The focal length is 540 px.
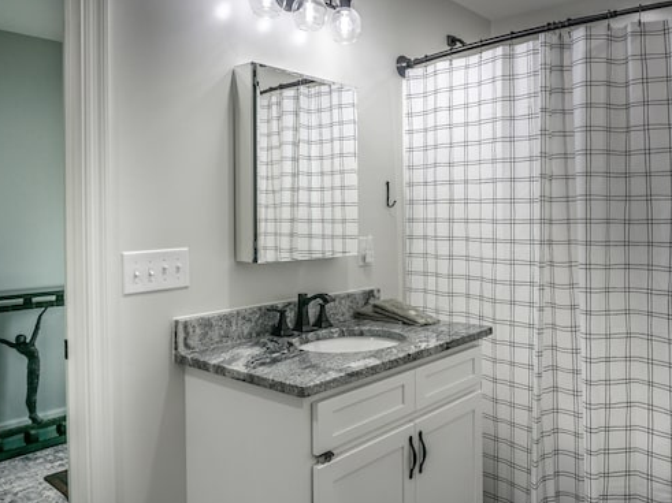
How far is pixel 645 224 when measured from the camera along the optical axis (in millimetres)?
1920

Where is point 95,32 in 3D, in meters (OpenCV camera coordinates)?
(-0.69, -0.63, 1.59)

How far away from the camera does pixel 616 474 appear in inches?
78.4

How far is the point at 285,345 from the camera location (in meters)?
1.83

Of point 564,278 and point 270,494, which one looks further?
point 564,278

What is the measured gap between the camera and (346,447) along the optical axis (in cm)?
154

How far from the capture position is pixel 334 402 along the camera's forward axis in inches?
58.5

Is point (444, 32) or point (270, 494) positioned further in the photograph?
point (444, 32)

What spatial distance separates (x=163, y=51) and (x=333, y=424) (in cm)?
124

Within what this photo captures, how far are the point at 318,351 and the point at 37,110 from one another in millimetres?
2594

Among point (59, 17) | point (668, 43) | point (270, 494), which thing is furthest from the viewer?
point (59, 17)

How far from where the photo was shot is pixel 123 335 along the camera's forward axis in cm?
163

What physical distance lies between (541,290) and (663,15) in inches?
60.9

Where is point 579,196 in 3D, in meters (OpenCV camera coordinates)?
(0.91, -0.21, 2.00)

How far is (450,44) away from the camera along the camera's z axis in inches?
111

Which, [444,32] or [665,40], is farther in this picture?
[444,32]

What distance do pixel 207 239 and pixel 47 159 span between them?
2140 mm

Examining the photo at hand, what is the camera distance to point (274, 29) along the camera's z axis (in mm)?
2050

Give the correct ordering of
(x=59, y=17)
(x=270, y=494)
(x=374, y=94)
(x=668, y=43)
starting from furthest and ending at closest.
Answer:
1. (x=59, y=17)
2. (x=374, y=94)
3. (x=668, y=43)
4. (x=270, y=494)

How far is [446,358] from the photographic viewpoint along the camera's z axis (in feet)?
6.34

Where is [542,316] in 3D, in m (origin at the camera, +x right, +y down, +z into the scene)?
(0.82, 0.26, 2.14)

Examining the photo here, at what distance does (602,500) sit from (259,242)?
1592mm

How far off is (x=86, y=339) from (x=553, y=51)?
1938 millimetres
